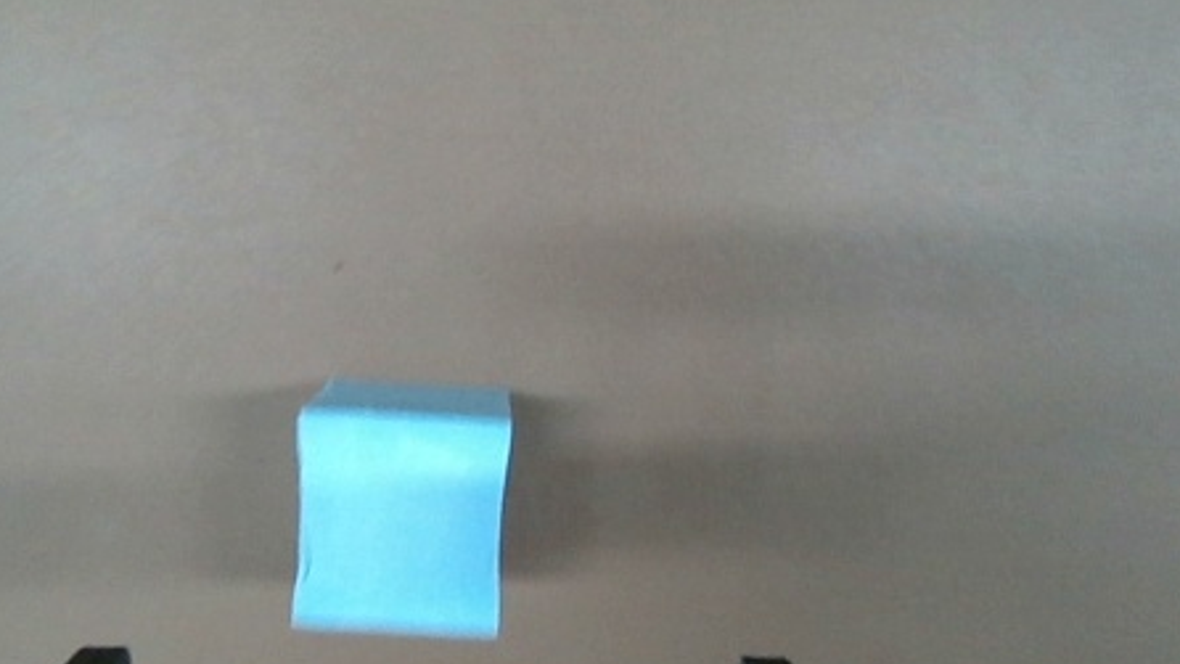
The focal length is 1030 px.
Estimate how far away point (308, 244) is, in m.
0.329
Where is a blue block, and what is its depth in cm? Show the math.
Location: (406, 511)
Edge pixels: (297, 504), (503, 515)
Span in the image = √((503 − 297)² + (515 − 504)²) = 206 px
Physical span ≈ 5.5 cm
Depth = focal length × physical span ÷ span in the image = 1030 × 5.5 ÷ 206 = 27.5 cm
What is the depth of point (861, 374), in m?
0.340
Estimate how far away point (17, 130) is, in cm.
32.2
